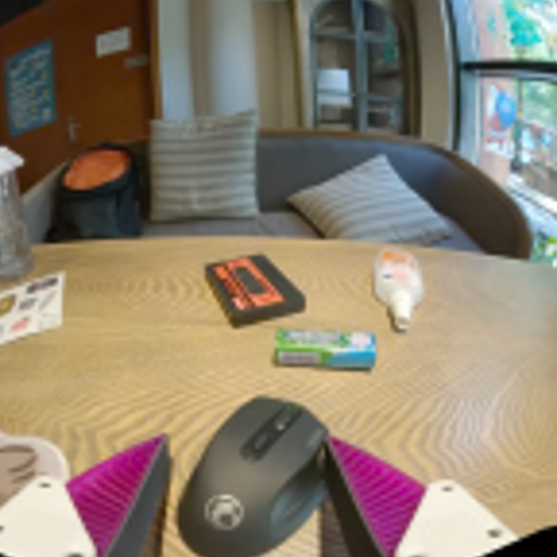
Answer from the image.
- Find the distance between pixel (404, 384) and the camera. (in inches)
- I'd say 10.4 inches.
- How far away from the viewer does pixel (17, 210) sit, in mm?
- Roughly 408 millimeters.
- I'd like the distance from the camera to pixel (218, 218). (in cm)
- Maybe 129.4 centimeters.
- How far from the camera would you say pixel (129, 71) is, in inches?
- About 89.0 inches from the camera.
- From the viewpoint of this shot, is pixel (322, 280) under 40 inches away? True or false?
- true
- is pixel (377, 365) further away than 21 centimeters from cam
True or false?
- true
